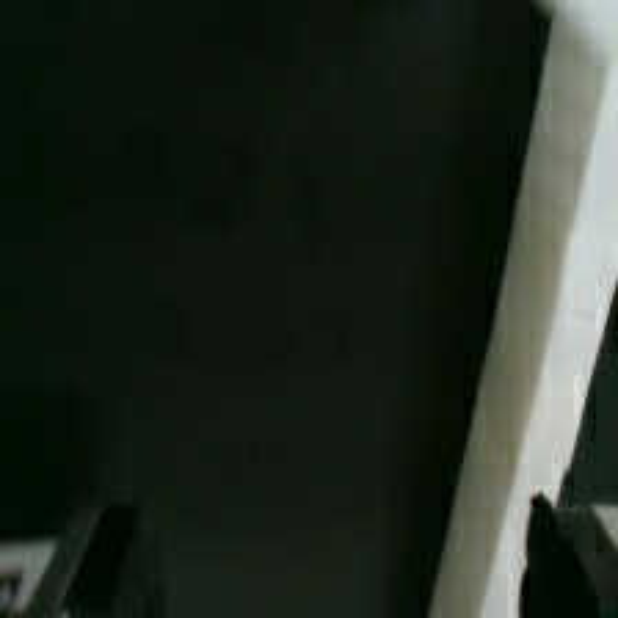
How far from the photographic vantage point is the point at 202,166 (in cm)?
15.0

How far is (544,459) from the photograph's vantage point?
15.9 centimetres

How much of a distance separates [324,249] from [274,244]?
0.73 inches

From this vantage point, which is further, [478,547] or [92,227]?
[478,547]

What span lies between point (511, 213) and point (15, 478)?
0.650 feet

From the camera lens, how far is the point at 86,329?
15.6 centimetres

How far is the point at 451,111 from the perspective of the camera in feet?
0.52

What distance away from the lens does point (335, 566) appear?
0.20m

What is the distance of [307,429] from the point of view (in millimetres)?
179

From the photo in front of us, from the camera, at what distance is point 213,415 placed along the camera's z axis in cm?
17.1

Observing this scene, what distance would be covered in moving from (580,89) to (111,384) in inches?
6.72

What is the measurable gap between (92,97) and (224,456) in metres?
0.09

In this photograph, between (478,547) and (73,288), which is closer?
(73,288)

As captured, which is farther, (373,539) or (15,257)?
(373,539)

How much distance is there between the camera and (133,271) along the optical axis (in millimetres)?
154

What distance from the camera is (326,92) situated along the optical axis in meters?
0.15

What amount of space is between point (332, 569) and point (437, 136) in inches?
4.51

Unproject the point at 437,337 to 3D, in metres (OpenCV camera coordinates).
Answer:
(0.051, 0.008, 0.179)

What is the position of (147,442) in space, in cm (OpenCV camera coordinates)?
(-6.4, 3.0, 16.9)

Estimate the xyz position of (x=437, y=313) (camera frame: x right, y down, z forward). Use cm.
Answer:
(5.0, 0.2, 17.6)
